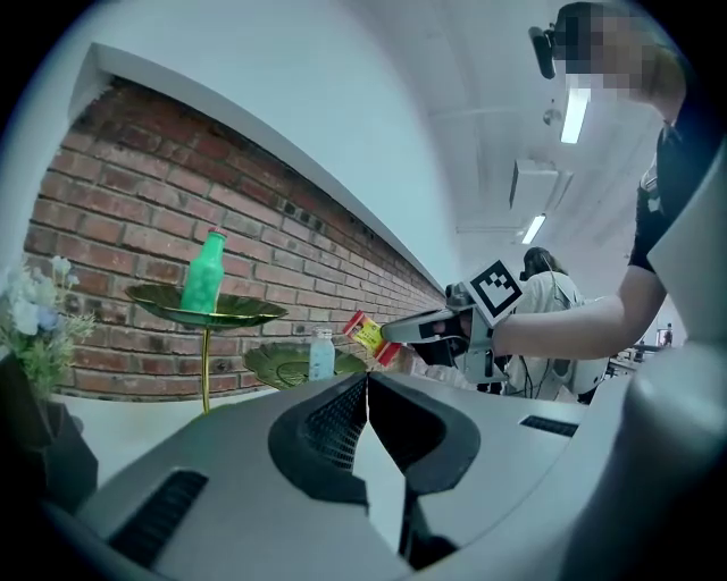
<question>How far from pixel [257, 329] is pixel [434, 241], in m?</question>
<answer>1.64 metres</answer>
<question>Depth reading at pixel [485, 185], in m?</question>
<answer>2.15 metres</answer>
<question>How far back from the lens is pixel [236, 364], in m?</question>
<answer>0.43 metres</answer>
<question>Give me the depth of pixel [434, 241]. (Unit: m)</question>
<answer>1.61 metres</answer>
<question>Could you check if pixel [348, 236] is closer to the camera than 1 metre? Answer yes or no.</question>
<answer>Yes</answer>
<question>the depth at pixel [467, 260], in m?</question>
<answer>3.86 metres</answer>
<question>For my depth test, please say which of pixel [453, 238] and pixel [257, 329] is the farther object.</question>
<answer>Pixel [453, 238]</answer>
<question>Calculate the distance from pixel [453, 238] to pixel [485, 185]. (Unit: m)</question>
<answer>1.06 metres</answer>
